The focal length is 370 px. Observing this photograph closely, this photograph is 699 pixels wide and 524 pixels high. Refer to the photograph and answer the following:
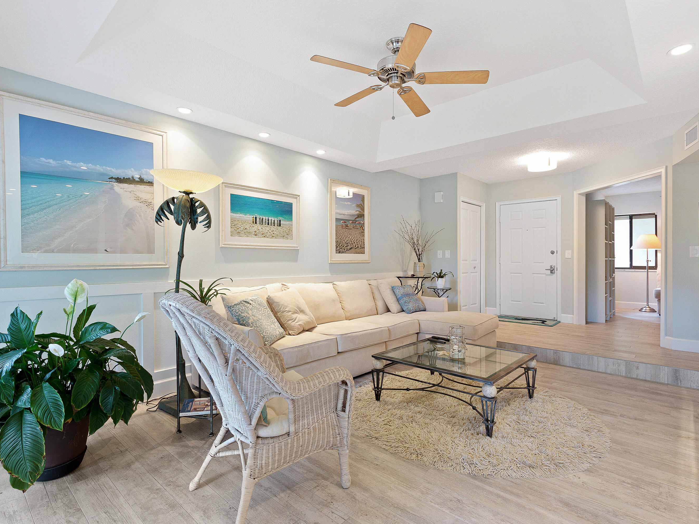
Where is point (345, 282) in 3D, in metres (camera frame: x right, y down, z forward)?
(-0.05, 0.25, 4.45)

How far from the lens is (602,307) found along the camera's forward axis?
5919 mm

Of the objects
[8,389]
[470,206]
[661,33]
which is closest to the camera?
[8,389]

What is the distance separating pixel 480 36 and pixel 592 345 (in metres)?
3.54

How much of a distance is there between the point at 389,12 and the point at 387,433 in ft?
9.10

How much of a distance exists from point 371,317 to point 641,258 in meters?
6.66

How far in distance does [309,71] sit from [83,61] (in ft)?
5.36

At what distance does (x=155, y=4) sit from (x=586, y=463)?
3755 mm

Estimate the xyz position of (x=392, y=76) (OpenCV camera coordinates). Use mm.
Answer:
(298, -1284, 2544)

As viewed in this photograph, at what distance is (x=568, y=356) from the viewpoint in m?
3.97

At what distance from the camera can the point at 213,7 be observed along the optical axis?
2358 millimetres

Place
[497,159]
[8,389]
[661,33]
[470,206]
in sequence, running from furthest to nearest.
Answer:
1. [470,206]
2. [497,159]
3. [661,33]
4. [8,389]

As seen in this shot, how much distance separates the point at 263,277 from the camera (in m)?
3.85

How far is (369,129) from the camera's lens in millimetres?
4363

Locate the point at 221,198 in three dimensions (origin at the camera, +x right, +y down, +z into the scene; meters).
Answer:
(-1.23, -0.61, 3.49)

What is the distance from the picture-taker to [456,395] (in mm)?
3057

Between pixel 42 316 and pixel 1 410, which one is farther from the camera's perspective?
pixel 42 316

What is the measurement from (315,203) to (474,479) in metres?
3.28

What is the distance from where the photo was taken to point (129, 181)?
9.62ft

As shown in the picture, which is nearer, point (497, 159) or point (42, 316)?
point (42, 316)

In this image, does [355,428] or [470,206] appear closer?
[355,428]

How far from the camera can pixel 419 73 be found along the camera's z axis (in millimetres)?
2822

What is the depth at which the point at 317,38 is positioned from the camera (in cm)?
271
